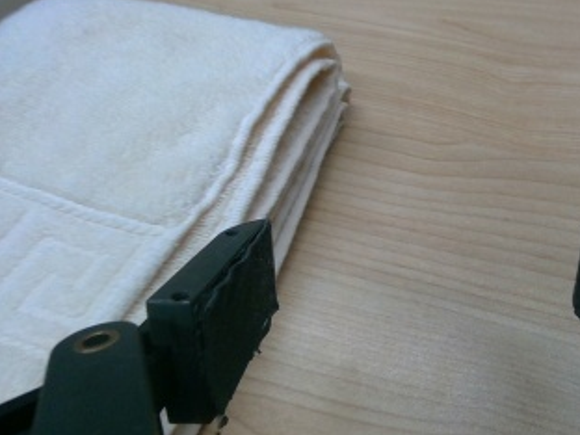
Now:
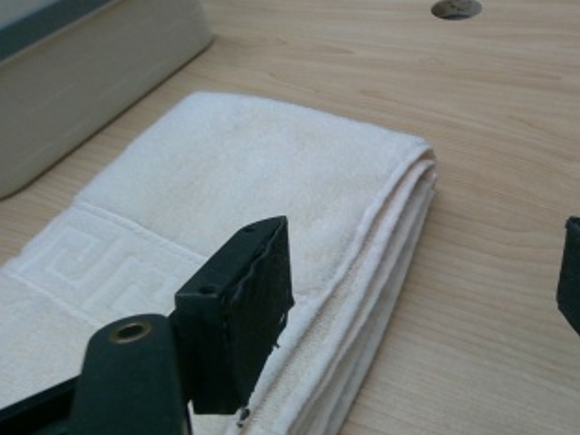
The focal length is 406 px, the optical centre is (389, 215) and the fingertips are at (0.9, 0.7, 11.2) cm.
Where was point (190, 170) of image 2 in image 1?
[20, 84]
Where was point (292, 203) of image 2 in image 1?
[154, 118]
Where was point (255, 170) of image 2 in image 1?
[109, 81]
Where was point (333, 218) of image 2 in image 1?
[204, 132]
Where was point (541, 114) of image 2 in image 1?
[478, 16]
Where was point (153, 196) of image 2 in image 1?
out of view
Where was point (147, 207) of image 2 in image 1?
out of view
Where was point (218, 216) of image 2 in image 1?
[58, 139]
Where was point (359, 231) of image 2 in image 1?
[235, 144]
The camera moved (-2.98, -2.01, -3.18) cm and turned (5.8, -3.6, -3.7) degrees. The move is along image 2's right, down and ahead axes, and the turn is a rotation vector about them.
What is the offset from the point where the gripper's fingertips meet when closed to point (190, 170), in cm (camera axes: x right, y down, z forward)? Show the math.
In image 1: (20, 84)
Lens distortion: small
Without the rotation = (20, 84) rotated by (-5.8, 3.6, 3.7) degrees = (81, 113)
Shift in x = 81 - 190 = -109 px
Pixels from centre = 81 - 389 = -308 px
Depth = (focal length * move right - pixels from centre * move ahead) / shift = (406 * (-2.98) - (-308) * (-3.18)) / (-109) = (-1209.88 - 979.44) / (-109) = -2189.32 / (-109) = 20.1 cm
Right of the camera = (x - centre x) * depth / focal length = (190 - 389) * 20.1 / 406 = -9.9 cm
Down from the camera = (y - centre y) * depth / focal length = (170 - 215) * 20.1 / 406 = -2.2 cm
Offset = (right, down, depth) - fingertips = (-9.9, -2.2, 20.1) - (0.9, 0.7, 11.2) = (-10.8, -2.9, 8.9) cm
Between the fingers? no
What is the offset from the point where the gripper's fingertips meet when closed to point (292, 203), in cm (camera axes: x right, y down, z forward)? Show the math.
In image 1: (154, 118)
Lens distortion: small
Without the rotation = (154, 118) rotated by (-5.8, 3.6, 3.7) degrees = (196, 150)
Shift in x = 196 - 292 = -96 px
Pixels from centre = 196 - 389 = -193 px
Depth = (focal length * move right - pixels from centre * move ahead) / shift = (406 * (-2.98) - (-193) * (-3.18)) / (-96) = (-1209.88 - 613.74) / (-96) = -1823.62 / (-96) = 19.0 cm
Right of the camera = (x - centre x) * depth / focal length = (292 - 389) * 19.0 / 406 = -4.5 cm
Down from the camera = (y - centre y) * depth / focal length = (203 - 215) * 19.0 / 406 = -0.6 cm
Offset = (right, down, depth) - fingertips = (-4.5, -0.6, 19.0) - (0.9, 0.7, 11.2) = (-5.4, -1.3, 7.8) cm
Between the fingers? no
